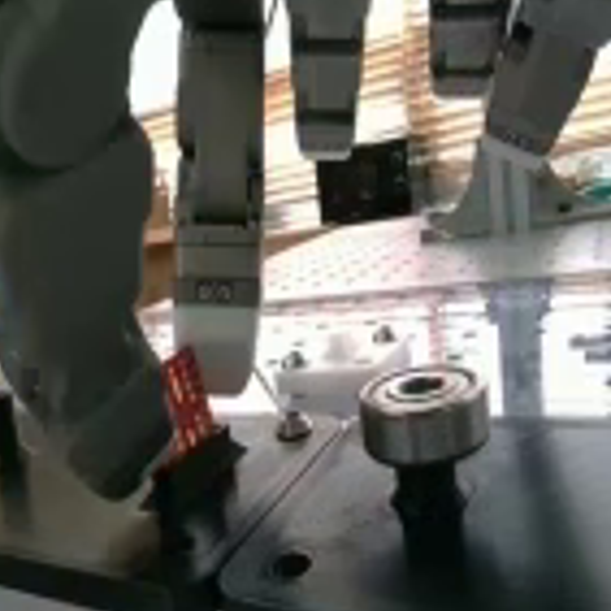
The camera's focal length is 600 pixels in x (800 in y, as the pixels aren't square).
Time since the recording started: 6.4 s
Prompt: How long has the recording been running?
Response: 6.4 seconds

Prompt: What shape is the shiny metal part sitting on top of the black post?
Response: A round ring, like a short cylinder

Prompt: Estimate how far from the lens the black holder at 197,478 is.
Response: 136mm

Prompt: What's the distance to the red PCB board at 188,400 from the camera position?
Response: 143mm

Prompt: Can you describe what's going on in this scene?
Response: A grey robotic hand reaches down from above, with its thumb and a finger near a small red piece standing in a black holder. Beside it, a round metal part sits on a black post on a dark plate. Behind are a bright perforated surface and some slatted, wood-coloured material.

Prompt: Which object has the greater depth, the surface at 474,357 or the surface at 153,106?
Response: the surface at 153,106

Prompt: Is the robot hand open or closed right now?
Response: The hand is partly open, with its thumb and one finger close together around the small red piece.

